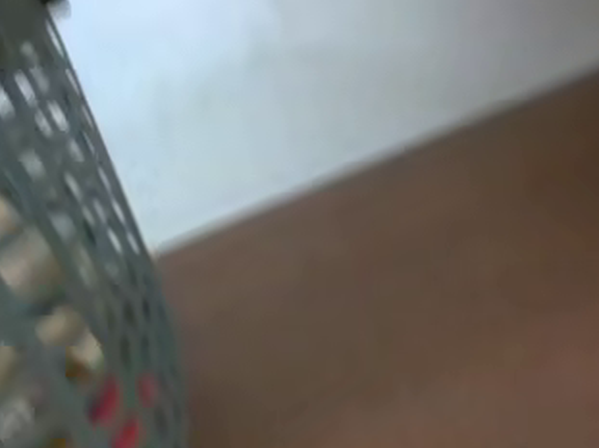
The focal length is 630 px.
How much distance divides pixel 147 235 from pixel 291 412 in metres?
0.316

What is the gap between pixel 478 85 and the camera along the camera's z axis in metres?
0.654

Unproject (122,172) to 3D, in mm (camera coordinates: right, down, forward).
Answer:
(-172, -50, 603)

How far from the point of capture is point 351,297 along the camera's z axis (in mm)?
463

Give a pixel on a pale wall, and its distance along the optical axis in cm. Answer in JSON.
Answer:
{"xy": [301, 50], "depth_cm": 59.7}

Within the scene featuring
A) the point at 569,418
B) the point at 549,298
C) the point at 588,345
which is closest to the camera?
the point at 569,418

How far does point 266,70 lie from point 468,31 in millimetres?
204

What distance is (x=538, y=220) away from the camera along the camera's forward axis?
46.9 cm

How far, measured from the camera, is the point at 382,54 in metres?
0.617

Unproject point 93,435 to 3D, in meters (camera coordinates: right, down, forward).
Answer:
(-0.083, 0.085, 0.244)

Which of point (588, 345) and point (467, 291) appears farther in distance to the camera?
point (467, 291)

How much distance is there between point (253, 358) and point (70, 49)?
1.052 ft

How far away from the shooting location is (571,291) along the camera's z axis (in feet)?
1.288

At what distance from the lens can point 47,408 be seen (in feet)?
0.741

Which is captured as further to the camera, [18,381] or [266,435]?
[266,435]

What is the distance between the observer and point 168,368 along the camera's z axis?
381 millimetres

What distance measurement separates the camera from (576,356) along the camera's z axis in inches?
13.65

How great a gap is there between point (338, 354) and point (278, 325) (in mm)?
65
